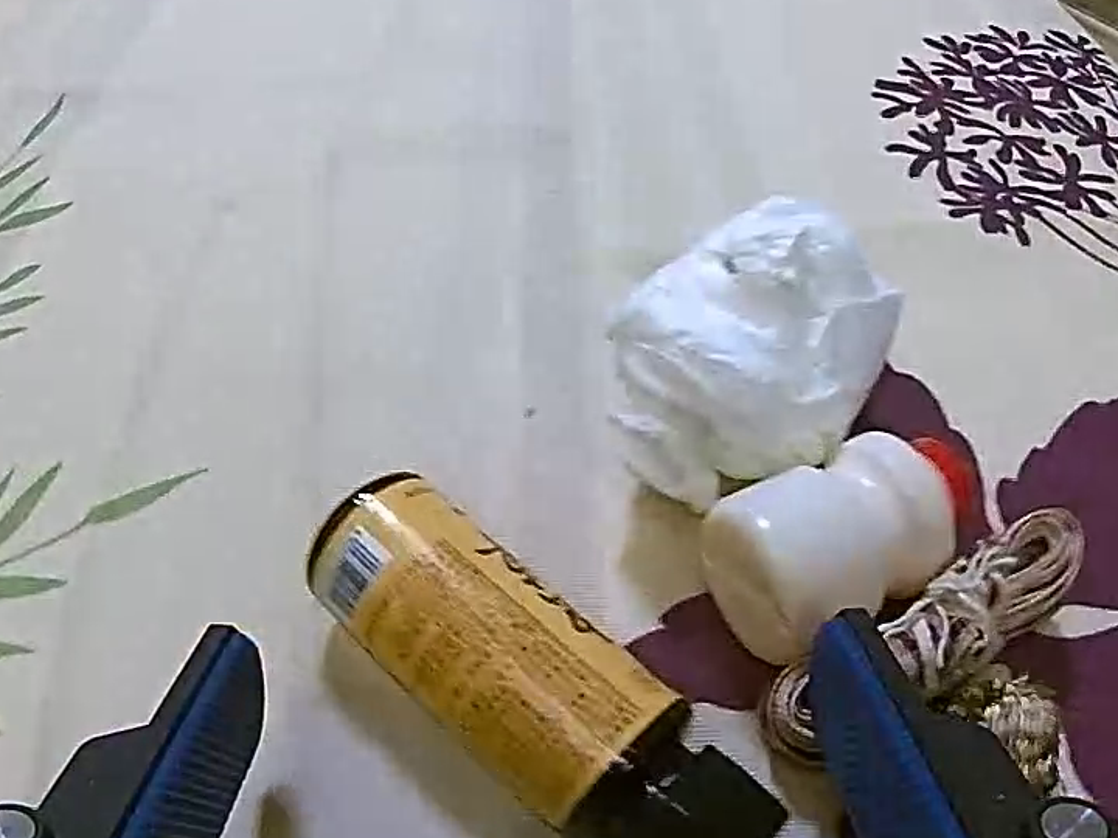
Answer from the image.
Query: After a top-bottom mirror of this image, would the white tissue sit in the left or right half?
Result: right
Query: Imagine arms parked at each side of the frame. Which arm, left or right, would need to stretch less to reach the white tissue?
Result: right
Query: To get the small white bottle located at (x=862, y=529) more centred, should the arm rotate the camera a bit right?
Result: yes
